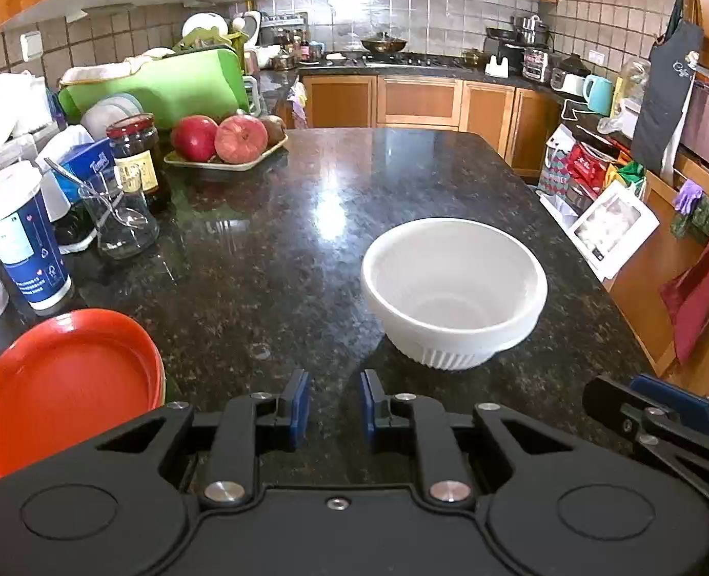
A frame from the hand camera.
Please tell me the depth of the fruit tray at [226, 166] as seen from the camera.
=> 21.9 inches.
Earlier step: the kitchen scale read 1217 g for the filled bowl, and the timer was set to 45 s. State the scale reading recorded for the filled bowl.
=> 1217 g
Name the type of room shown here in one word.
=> Kitchen
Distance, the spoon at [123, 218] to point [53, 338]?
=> 7.0 inches.
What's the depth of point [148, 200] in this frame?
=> 18.0 inches.
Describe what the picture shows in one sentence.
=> A robot gripper is poised over a dark, shiny countertop with a white bowl on the right, a red plate on the left, and cabinets and a stove in the background.
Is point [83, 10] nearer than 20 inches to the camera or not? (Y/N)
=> N.
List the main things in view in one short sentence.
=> There is a white bowl, a red plate, a glass mug, a jar with a dark red lid, a blue-and-white container, red fruit on a tray, and a light blue kettle.
